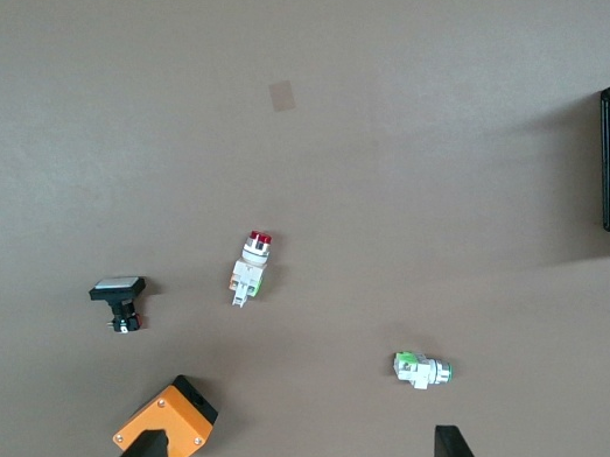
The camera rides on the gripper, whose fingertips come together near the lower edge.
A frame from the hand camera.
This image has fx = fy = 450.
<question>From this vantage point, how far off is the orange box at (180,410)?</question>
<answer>Estimated at 0.490 metres.</answer>
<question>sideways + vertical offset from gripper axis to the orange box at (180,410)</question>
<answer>It's 0.156 metres to the left and 0.122 metres down in the gripper's frame.</answer>
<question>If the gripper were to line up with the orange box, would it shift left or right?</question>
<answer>left</answer>
